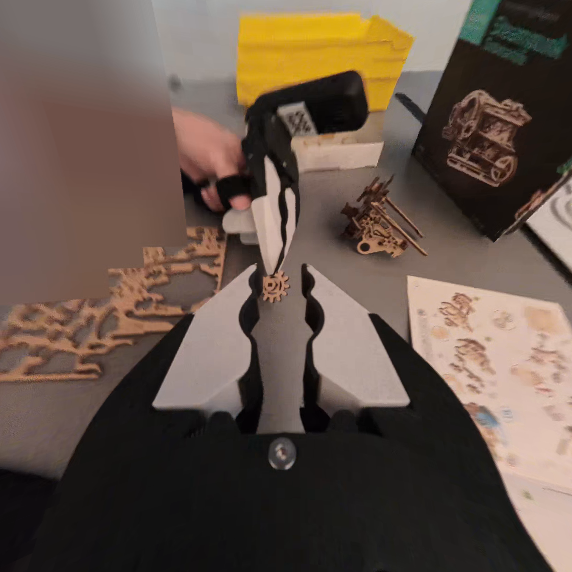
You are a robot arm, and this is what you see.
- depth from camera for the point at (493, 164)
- 256 mm
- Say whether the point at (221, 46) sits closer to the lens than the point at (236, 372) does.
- nope
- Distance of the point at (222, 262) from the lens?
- 248 mm
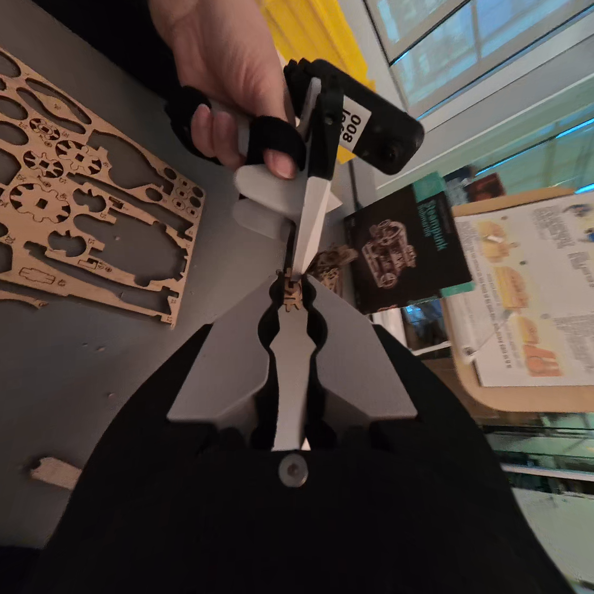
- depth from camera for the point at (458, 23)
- 2178 mm
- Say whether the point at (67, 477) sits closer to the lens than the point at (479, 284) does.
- yep
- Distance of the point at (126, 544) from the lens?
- 41 mm
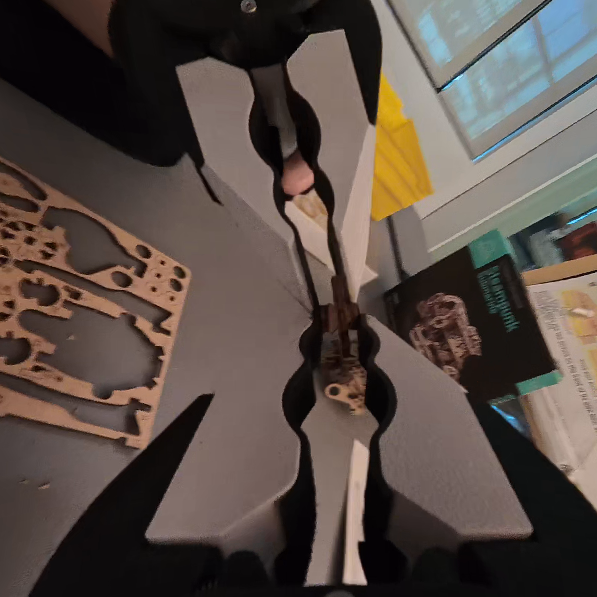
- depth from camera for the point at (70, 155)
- 268 mm
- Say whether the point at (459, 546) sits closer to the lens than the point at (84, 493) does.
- yep
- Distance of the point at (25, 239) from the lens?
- 219 mm
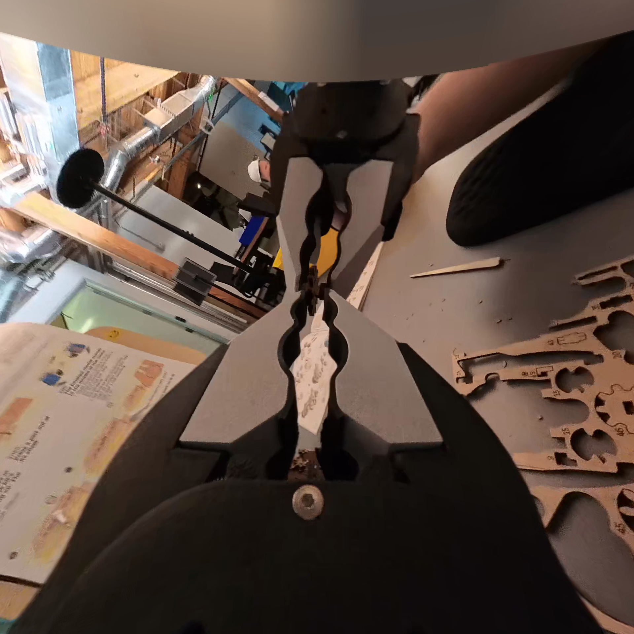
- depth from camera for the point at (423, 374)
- 82 mm
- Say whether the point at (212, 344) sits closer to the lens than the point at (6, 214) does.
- nope
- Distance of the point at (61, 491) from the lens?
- 339 mm
